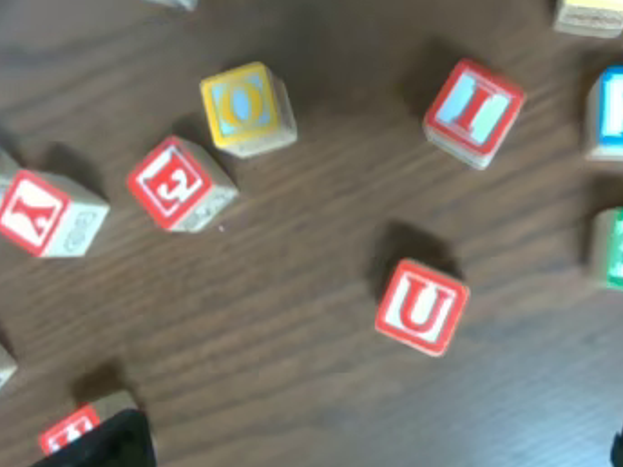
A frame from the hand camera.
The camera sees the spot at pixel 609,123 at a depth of 0.217 m.
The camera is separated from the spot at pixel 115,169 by 0.302 m.
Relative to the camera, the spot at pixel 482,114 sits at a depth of 0.228 m.
